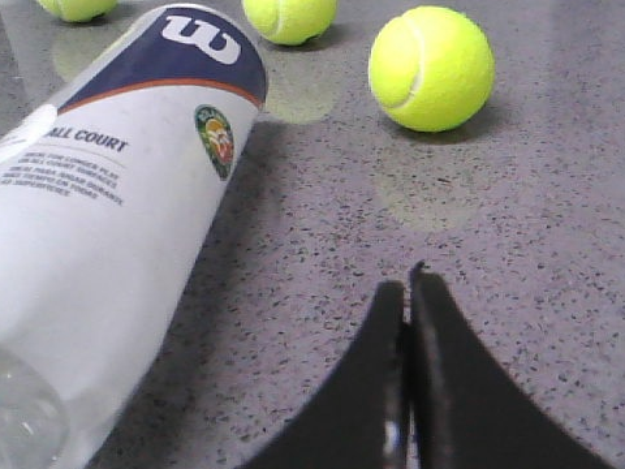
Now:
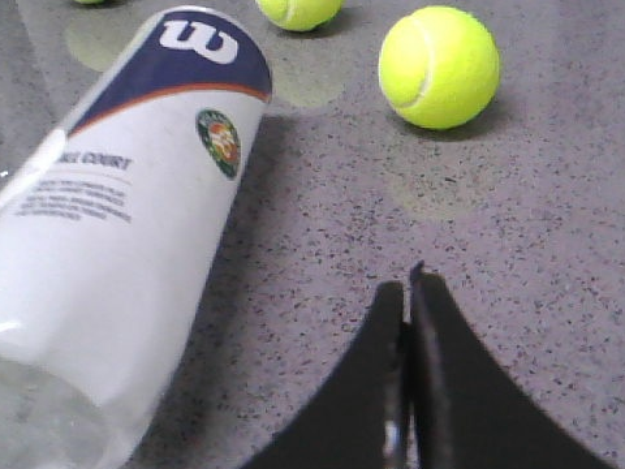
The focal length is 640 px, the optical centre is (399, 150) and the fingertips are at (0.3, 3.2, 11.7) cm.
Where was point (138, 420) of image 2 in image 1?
[105, 420]
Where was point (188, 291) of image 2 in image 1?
[172, 283]
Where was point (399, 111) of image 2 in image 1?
[389, 113]
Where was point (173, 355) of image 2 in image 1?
[151, 349]
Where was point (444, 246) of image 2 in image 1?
[437, 244]
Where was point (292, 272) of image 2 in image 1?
[272, 271]
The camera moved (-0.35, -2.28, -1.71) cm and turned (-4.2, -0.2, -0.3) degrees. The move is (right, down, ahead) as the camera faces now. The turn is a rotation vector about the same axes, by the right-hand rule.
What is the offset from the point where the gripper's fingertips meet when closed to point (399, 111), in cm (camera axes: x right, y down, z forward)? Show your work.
In image 1: (389, 113)
Lens distortion: small
Without the rotation = (389, 113) rotated by (4.2, 0.2, 0.3) degrees = (391, 66)
Shift in y = 66 - 111 = -45 px
Pixels from centre = 66 - 150 = -84 px
Depth = (focal length × move down - pixels from centre × move ahead) / shift = (640 × (-2.28) - (-84) × (-1.71)) / (-45) = (-1459.2 - 143.64) / (-45) = -1602.84 / (-45) = 35.6 cm
Right of the camera = (x - centre x) × depth / focal length = (399 - 399) × 35.6 / 640 = 0.0 cm
Down from the camera = (y - centre y) × depth / focal length = (111 - 150) × 35.6 / 640 = -2.2 cm
Offset = (right, down, depth) - fingertips = (0.0, -2.2, 35.6) - (0.3, 3.2, 11.7) = (-0.3, -5.4, 23.9) cm
Between the fingers? no
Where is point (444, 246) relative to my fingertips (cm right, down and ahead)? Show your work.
In image 1: (437, 244)
Lens distortion: small
Without the rotation = (437, 244) rotated by (4.2, 0.2, 0.3) degrees = (439, 197)
Shift in y = 197 - 246 = -49 px
Pixels from centre = 197 - 150 = 47 px
Depth = (focal length × move down - pixels from centre × move ahead) / shift = (640 × (-2.28) - 47 × (-1.71)) / (-49) = (-1459.2 - (-80.37)) / (-49) = -1378.83 / (-49) = 28.1 cm
Right of the camera = (x - centre x) × depth / focal length = (444 - 399) × 28.1 / 640 = 2.0 cm
Down from the camera = (y - centre y) × depth / focal length = (246 - 150) × 28.1 / 640 = 4.2 cm
Offset = (right, down, depth) - fingertips = (2.0, 4.2, 28.1) - (0.3, 3.2, 11.7) = (1.7, 1.0, 16.4) cm
Between the fingers? no
